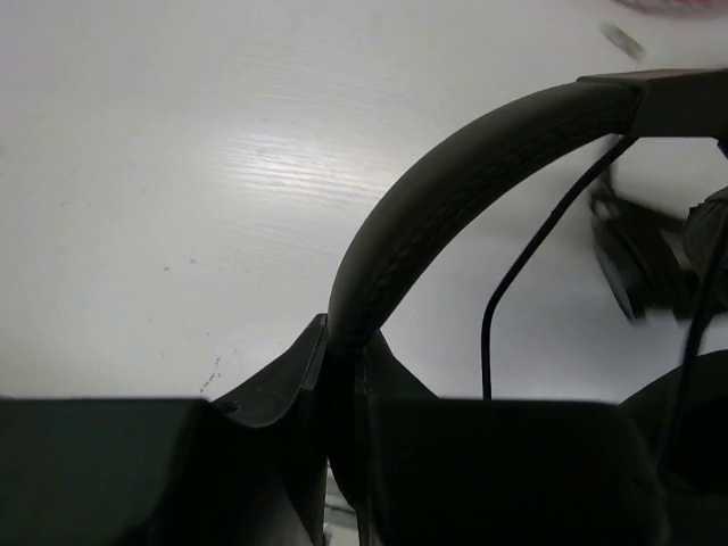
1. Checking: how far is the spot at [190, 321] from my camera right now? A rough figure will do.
0.39 m
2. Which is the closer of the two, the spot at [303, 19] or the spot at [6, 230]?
The spot at [303, 19]
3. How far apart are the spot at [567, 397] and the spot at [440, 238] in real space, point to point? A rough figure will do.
0.32 m
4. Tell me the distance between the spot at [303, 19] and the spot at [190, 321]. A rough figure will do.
0.26 m
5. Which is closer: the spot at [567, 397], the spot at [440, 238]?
The spot at [440, 238]
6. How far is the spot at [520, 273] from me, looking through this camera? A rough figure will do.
0.34 m
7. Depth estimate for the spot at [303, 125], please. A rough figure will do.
0.35 m
